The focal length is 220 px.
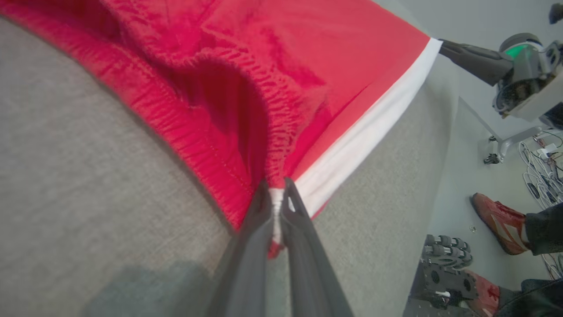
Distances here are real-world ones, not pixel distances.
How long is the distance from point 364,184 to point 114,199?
154mm

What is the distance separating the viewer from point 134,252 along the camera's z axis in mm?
80

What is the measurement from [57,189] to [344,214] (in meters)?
0.143

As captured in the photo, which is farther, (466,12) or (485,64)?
(466,12)

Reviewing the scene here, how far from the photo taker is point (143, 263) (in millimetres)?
80

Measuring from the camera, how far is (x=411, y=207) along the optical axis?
7.50 inches

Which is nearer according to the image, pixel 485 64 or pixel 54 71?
pixel 54 71

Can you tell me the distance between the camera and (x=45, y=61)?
0.090 metres

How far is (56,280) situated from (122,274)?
0.76 inches

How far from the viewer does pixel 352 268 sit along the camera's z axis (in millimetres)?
133

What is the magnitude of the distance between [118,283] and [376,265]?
5.63 inches

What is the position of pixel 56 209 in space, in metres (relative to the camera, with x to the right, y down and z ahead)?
(-0.080, 0.015, 0.073)

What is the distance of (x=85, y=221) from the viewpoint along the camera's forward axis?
76 millimetres

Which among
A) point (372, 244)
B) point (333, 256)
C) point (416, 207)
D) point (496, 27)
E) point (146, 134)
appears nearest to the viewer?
point (146, 134)

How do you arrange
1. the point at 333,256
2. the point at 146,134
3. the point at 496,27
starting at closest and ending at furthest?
the point at 146,134, the point at 333,256, the point at 496,27

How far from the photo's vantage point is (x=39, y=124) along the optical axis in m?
0.081

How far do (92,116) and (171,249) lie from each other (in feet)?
0.222

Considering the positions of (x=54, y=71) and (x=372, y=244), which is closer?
(x=54, y=71)

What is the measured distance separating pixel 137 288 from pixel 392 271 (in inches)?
6.06

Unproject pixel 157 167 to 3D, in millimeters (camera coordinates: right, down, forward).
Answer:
(-55, -1, 95)

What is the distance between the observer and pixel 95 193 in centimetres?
8.1

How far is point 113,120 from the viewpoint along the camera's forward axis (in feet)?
0.308

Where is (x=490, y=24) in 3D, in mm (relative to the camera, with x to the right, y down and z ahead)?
(851, -585, 813)
